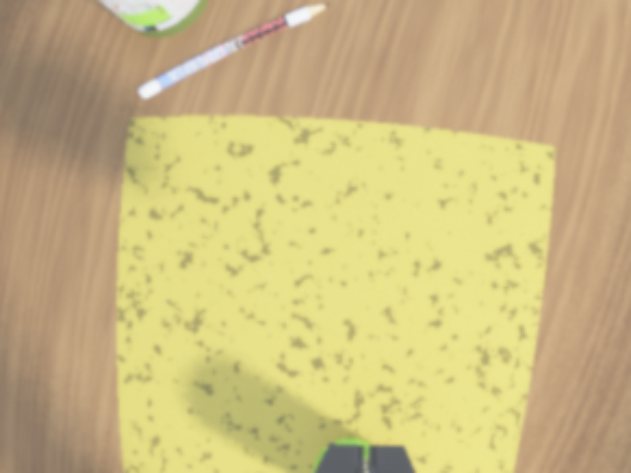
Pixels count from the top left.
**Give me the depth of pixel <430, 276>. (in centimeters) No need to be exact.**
33cm

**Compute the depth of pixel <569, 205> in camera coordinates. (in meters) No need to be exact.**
0.32m

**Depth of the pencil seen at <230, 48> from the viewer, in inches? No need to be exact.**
13in

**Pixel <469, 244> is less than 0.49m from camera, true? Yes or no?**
yes

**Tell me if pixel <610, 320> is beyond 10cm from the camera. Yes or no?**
yes

